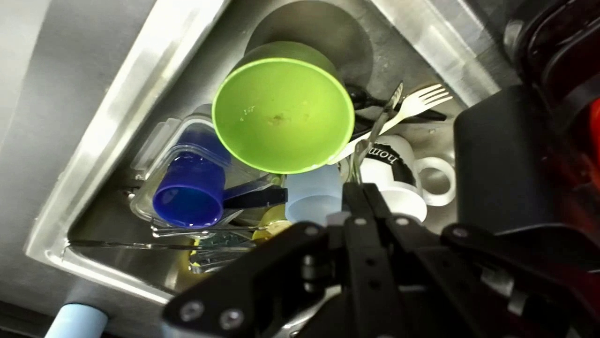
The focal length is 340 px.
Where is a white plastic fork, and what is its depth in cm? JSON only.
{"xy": [432, 95], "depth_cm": 40.6}
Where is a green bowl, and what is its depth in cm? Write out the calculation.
Location: (282, 104)
Edge pixels: (250, 51), (310, 169)
Size in pixels = √((310 - 250)² + (169 - 51)²) = 132 px
True size ≈ 14.8 cm
Depth = focal length · true size / size in pixels = 340 · 14.8 / 132 = 38.1 cm
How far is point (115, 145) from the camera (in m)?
0.322
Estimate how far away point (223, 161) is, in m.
0.420
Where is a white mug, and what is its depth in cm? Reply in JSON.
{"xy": [390, 167], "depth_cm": 40.8}
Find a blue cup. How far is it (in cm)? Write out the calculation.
Location: (188, 195)
Edge pixels: (169, 166), (223, 189)
Size in pixels = √((223 - 169)² + (189 - 166)²) = 59 px
True size ≈ 7.1 cm
Depth = focal length · true size / size in pixels = 340 · 7.1 / 59 = 40.9 cm
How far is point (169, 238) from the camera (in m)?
0.512
